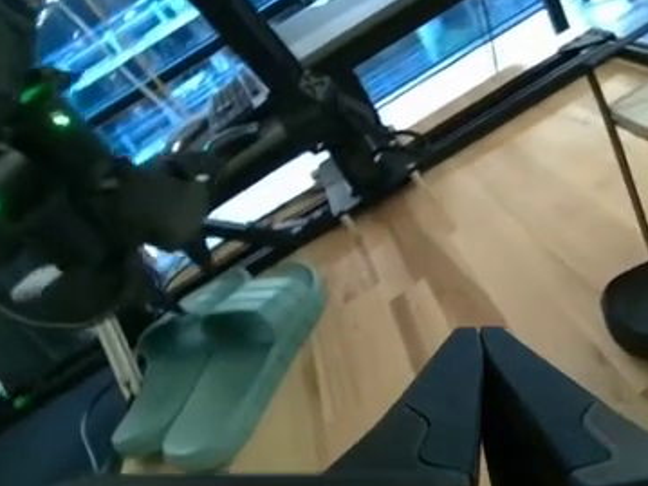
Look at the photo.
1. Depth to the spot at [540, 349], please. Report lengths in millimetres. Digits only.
418
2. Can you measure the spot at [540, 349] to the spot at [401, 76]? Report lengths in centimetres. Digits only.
319.5
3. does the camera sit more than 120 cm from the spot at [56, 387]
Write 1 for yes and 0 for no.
0
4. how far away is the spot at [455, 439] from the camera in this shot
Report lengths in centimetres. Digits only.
6.3
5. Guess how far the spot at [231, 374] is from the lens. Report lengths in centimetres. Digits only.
58.5
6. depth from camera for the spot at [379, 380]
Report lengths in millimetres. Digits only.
500
